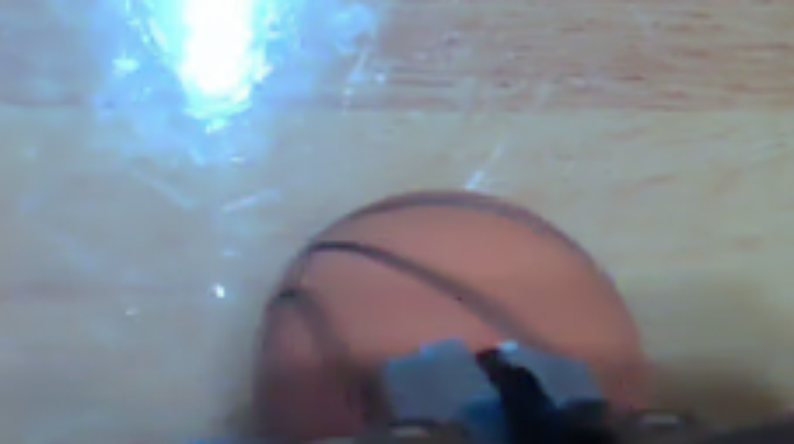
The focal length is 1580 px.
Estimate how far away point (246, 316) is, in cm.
28.1
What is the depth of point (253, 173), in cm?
28.3
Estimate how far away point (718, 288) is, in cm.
28.0
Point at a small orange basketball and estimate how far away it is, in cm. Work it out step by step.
Position in the image: (442, 263)
Endpoints: (265, 328), (613, 289)
Apparent span = √((613 - 265)² + (328 - 289)²) = 350 px
True span ≈ 6.1 cm
Depth = focal length · true span / apparent span = 1580 · 6.1 / 350 = 27.5 cm
